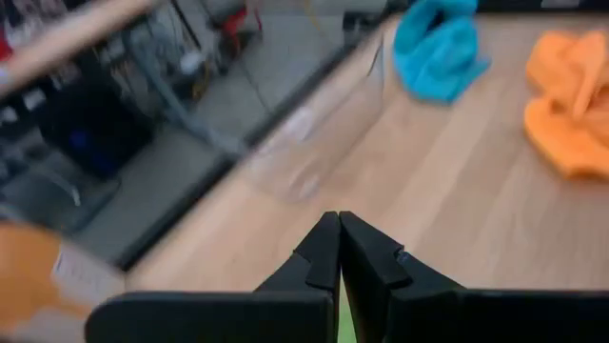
nearest pick (the surface at (402, 116), the surface at (280, 123)) = the surface at (402, 116)
the surface at (72, 168) distance from lens = 2.122 m
the surface at (193, 151) depth = 1.920 m
3D distance between the surface at (402, 116) and the surface at (193, 151) = 1.681 m
the surface at (403, 227) distance from viewpoint = 0.358 m
the surface at (392, 251) z distance from camera = 0.073 m
depth at the surface at (138, 208) = 1.703 m
